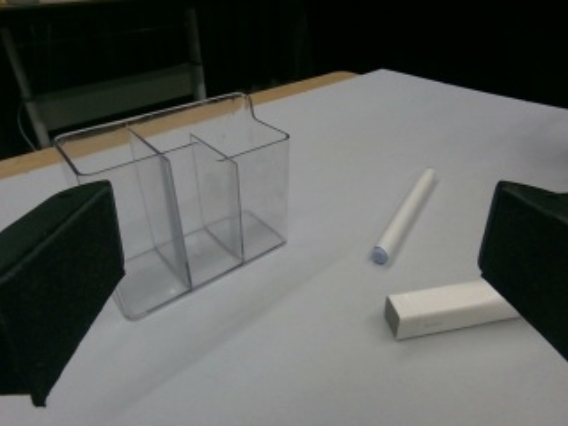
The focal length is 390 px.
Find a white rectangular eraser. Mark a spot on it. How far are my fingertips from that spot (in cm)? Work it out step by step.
Where the fingertips would meet: at (290, 196), depth ≈ 10.8 cm
White rectangular eraser: at (462, 306), depth ≈ 21.6 cm
Forward = object depth - fingertip depth = 21.6 - 10.8 = 10.8 cm
Right of the fingertips ≈ 10.2 cm
Down from the fingertips ≈ 5.7 cm
Distance = sqrt(forward^2 + right^2 + down^2) = sqrt(10.8^2 + 10.2^2 + 5.7^2) = 15.9 cm
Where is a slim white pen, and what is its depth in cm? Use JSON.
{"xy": [396, 228], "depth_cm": 29.3}
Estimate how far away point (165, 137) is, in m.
0.258
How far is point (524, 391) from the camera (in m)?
0.195
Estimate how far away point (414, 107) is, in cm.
54.0
